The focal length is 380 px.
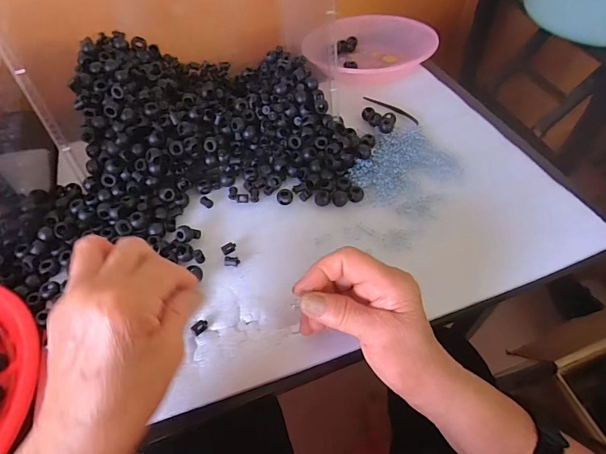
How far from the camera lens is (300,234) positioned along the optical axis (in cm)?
39.0

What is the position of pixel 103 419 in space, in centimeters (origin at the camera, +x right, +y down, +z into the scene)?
(-10.0, 9.7, 19.0)

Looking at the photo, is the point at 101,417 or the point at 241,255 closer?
the point at 101,417

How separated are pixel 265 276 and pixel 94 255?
0.158 m

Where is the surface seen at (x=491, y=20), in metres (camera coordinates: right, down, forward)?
(0.412, -0.450, 0.827)

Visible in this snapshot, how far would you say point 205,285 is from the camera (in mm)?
361

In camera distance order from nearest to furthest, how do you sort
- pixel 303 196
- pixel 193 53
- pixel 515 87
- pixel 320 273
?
pixel 320 273 < pixel 303 196 < pixel 193 53 < pixel 515 87

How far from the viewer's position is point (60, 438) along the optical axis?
188 millimetres

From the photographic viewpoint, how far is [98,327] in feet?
0.647

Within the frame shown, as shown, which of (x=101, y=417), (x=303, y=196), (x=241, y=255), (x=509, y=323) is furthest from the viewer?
(x=509, y=323)

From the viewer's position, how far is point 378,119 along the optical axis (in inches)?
18.66

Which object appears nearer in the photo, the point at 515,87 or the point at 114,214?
the point at 114,214

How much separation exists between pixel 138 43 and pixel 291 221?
29.2 cm

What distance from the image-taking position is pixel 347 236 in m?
0.381

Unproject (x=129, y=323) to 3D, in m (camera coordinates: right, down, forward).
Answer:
(-0.091, 0.051, 0.199)

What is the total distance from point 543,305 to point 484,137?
84.6 cm

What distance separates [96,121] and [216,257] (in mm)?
206

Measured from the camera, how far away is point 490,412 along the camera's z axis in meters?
0.268

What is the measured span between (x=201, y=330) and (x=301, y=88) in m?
0.290

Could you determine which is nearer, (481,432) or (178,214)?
(481,432)

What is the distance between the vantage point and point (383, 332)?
0.251 meters

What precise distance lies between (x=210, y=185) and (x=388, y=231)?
7.99 inches

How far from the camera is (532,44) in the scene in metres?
0.773
